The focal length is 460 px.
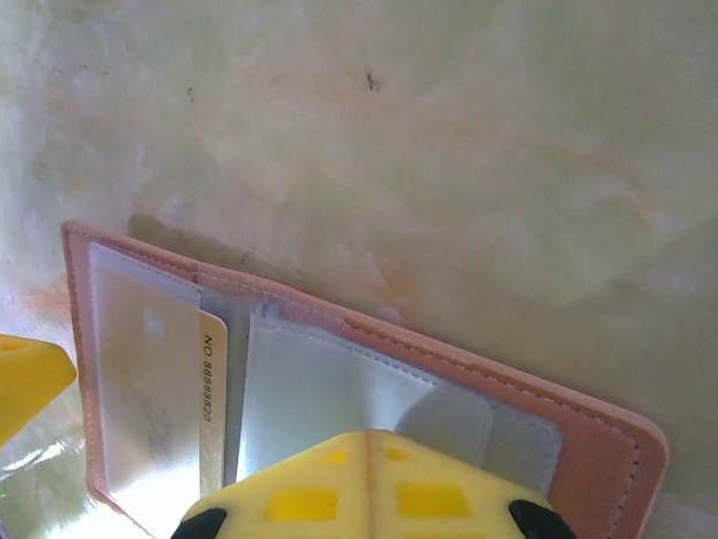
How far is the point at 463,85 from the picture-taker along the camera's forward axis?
7.5 cm

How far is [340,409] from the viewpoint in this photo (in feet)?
0.319

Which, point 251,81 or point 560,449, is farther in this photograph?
point 251,81

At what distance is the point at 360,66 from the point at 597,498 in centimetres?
8.6

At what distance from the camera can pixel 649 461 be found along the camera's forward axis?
0.069m

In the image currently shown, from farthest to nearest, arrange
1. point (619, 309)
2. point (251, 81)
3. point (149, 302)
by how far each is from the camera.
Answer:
point (149, 302), point (251, 81), point (619, 309)

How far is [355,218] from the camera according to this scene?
0.092 metres

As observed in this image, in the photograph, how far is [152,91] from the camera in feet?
0.396

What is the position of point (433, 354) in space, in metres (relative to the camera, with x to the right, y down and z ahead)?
(0.014, 0.016, 0.087)

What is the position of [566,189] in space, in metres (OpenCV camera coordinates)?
(0.031, -0.012, 0.069)

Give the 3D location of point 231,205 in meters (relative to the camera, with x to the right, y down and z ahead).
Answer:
(-0.031, -0.015, 0.112)

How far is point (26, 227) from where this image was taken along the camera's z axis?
18.2 centimetres

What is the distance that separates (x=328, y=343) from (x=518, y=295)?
0.040 metres

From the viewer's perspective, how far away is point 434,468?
0.074 metres

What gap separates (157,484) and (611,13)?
0.159 m

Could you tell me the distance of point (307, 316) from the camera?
0.322ft

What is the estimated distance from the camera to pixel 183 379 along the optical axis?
12.0cm

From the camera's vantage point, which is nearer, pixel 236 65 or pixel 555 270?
pixel 555 270

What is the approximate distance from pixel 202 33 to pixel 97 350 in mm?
99

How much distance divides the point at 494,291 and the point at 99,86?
0.128m

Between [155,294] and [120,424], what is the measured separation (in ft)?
0.178

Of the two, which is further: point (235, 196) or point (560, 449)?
point (235, 196)

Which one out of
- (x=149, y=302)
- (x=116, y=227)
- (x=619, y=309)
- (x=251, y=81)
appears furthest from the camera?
(x=116, y=227)
